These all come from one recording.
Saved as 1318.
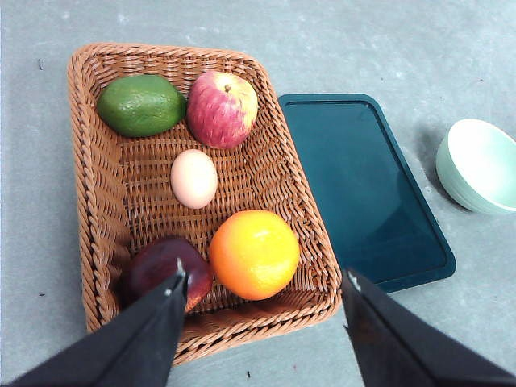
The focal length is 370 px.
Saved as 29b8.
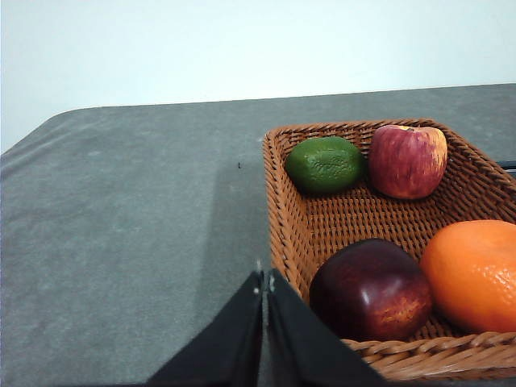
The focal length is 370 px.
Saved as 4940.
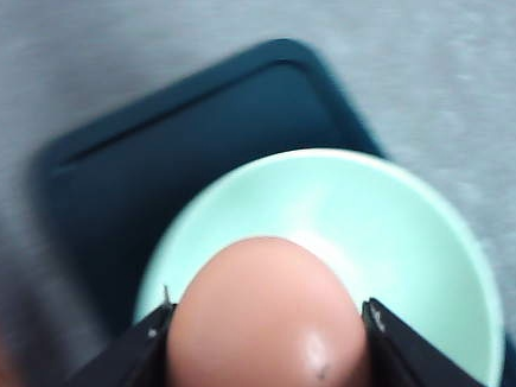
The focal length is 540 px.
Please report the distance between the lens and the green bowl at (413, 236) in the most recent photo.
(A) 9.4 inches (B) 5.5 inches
A

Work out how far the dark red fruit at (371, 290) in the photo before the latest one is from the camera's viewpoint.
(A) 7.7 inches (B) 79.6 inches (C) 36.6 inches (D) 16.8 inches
A

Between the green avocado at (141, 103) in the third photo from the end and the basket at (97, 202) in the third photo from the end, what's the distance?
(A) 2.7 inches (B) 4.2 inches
B

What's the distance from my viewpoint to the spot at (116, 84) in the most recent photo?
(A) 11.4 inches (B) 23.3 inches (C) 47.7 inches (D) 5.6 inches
A

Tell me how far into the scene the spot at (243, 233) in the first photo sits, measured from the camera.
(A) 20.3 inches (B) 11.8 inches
B

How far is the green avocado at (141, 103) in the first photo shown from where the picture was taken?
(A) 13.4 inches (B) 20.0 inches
A

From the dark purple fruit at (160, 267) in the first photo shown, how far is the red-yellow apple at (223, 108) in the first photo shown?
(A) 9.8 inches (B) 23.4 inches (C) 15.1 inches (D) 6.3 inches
D

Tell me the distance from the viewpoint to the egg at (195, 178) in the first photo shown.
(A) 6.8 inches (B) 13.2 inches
B

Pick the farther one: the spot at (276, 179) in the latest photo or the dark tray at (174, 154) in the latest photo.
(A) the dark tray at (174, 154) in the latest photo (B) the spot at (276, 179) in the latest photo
A

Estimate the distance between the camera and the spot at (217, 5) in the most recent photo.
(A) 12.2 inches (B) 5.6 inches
A

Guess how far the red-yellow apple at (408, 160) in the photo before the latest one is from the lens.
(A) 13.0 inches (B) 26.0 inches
A

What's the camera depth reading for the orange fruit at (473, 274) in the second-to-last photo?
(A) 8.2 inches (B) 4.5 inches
A

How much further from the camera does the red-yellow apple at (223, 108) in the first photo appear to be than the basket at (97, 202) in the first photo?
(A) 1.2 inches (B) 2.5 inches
B

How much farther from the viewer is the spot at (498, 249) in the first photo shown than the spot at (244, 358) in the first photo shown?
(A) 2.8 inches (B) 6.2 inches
B

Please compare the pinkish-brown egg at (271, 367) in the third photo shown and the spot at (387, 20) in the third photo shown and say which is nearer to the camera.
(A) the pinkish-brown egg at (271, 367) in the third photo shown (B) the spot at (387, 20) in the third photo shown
A

